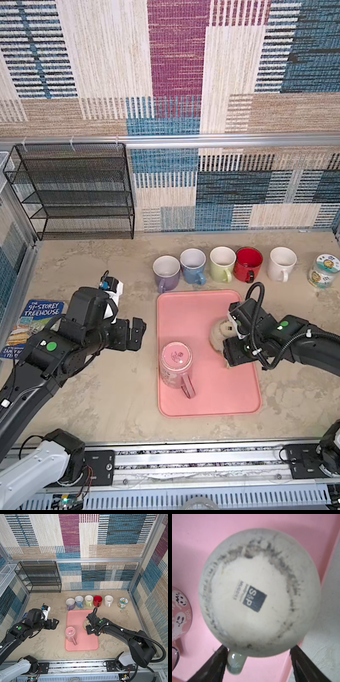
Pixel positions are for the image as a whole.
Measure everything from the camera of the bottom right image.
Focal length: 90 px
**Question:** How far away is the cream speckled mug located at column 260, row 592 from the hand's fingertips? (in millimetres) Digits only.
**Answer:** 68

